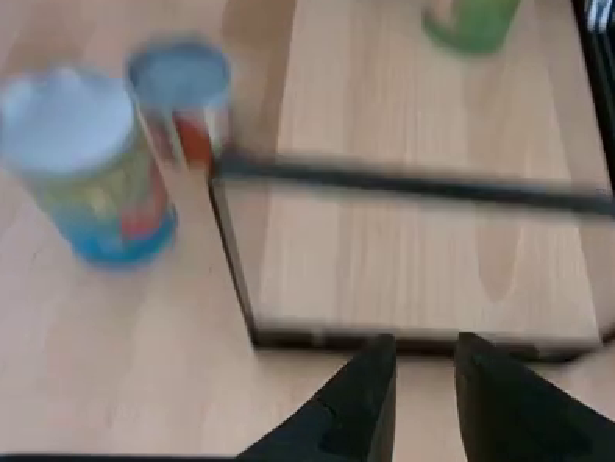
Along the viewing direction, how far away is the white-topped can near [64, 136]?
The range from the camera to the white-topped can near [64, 136] is 9.5 inches.
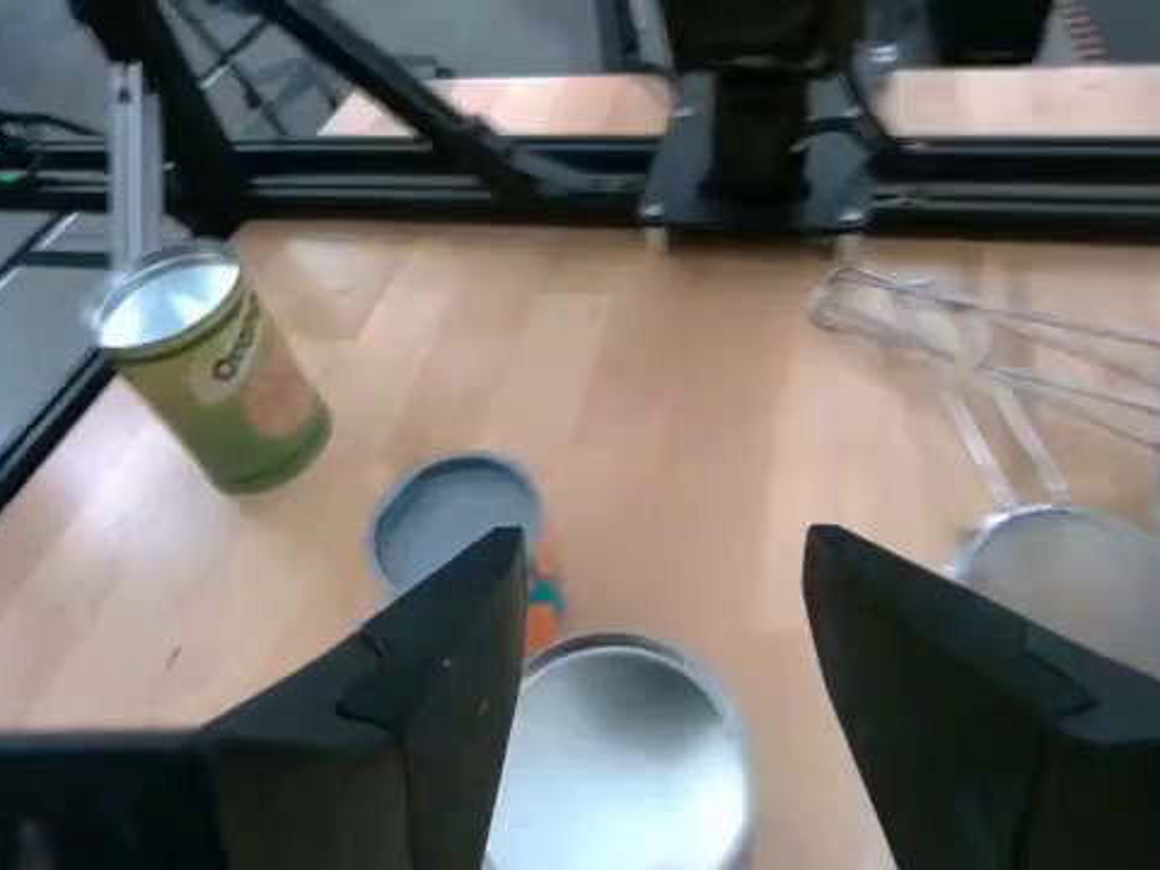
Along the viewing direction, how far away is the shiny-topped can?
The range from the camera to the shiny-topped can is 12.3 inches.
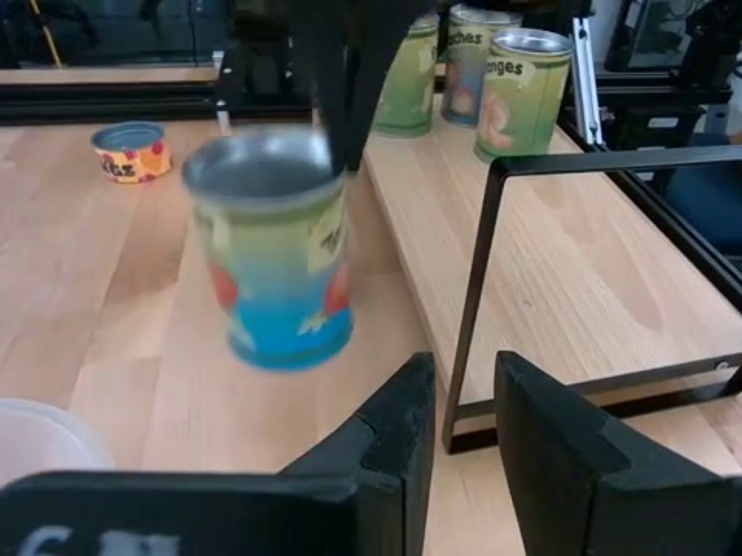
Along the viewing direction, how far away is the green-labelled can near [529, 51]?
The range from the camera to the green-labelled can near [529, 51] is 14.8 inches.
